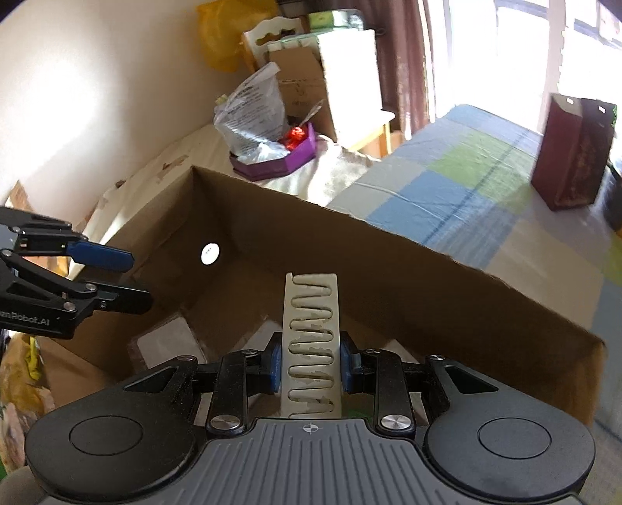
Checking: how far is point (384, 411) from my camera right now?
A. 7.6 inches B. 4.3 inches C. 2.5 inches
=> C
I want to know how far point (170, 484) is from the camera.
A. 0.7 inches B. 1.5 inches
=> B
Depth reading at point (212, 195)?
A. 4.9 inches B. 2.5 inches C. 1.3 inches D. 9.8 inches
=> D
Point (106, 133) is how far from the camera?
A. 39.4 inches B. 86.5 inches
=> A
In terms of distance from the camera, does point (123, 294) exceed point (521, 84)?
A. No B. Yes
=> A
